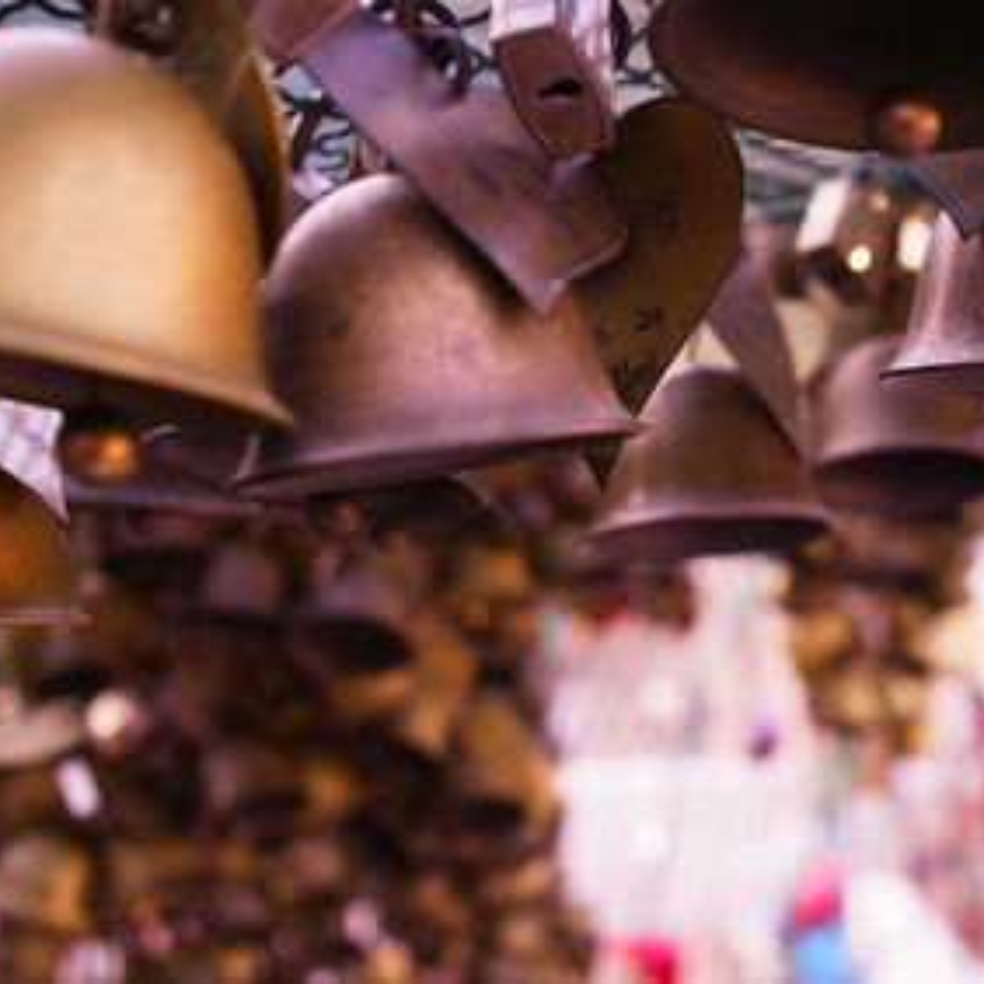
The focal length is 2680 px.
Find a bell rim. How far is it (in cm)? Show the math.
Location: (406, 462)
Edge pixels: (228, 486), (643, 427)
Span in the image = √((643 − 228)² + (486 − 427)²) = 419 px
Actual span ≈ 6.1 cm
Distance = focal length × actual span ÷ span in the image = 2680 × 6.1 ÷ 419 = 39.0 cm
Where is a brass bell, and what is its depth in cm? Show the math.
Location: (399, 350)
Edge pixels: (266, 312), (629, 416)
Span in the image = √((629 − 266)² + (416 − 312)²) = 378 px
Actual span ≈ 5.5 cm
Distance = focal length × actual span ÷ span in the image = 2680 × 5.5 ÷ 378 = 39.0 cm
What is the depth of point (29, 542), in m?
0.448
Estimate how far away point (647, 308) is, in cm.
45.6
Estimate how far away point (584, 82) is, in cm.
39.8
